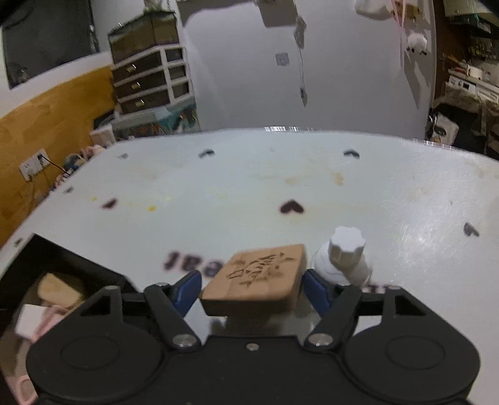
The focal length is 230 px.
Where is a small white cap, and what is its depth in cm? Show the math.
Pixel: (347, 244)
Edge pixels: (339, 269), (351, 227)
Apparent size = √((351 - 339)² + (269 - 227)²) = 44 px
Real size ≈ 3.5 cm
Depth = focal length × real size / apparent size = 230 × 3.5 / 44 = 18.3 cm
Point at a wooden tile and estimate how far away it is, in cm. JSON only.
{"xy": [259, 283], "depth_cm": 12.4}
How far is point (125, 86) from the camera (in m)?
0.855
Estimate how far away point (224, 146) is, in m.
0.423
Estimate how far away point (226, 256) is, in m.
0.221
